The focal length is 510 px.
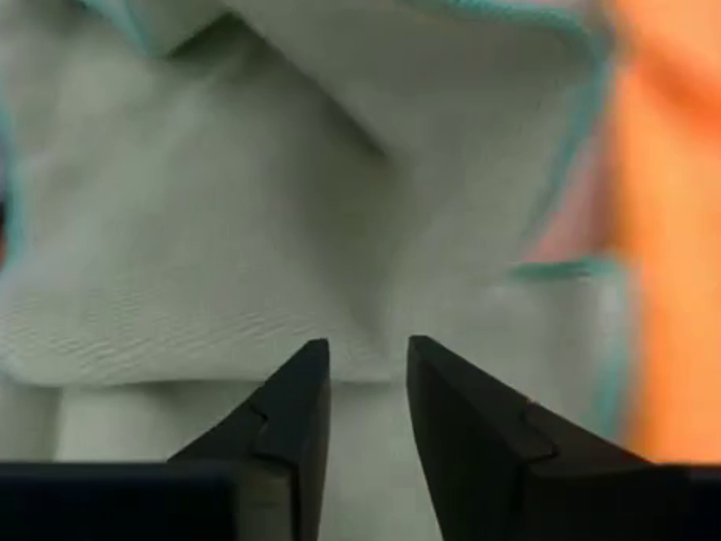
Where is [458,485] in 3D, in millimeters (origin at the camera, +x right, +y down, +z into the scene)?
(15, 32, 78)

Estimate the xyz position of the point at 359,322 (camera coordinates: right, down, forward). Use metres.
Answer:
(-0.001, 0.016, 0.161)

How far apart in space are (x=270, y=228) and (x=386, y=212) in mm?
45

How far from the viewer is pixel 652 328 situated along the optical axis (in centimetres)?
14.4

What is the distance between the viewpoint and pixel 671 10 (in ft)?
0.724

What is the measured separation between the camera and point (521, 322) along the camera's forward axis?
0.163 metres

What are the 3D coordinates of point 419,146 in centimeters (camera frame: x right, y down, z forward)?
(2.3, -4.9, 20.2)

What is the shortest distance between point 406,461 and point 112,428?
82 mm

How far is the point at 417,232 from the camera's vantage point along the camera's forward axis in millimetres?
188

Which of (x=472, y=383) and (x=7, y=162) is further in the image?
(x=7, y=162)

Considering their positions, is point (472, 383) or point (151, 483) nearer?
point (151, 483)

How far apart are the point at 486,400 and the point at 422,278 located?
103mm

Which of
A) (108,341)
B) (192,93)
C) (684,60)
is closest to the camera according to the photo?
(108,341)

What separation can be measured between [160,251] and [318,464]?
4.03 inches

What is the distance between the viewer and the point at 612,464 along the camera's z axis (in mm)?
58

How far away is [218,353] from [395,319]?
59 millimetres

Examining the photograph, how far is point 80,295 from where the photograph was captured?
13.9 cm

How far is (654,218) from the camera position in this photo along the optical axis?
0.168m

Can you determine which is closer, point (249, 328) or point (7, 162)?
point (249, 328)

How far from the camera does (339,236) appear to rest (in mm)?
183

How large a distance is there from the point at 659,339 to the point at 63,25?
0.313 metres

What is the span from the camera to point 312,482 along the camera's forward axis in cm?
7.5

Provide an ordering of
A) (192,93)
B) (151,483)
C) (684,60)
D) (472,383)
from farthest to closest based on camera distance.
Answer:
(192,93) > (684,60) > (472,383) > (151,483)
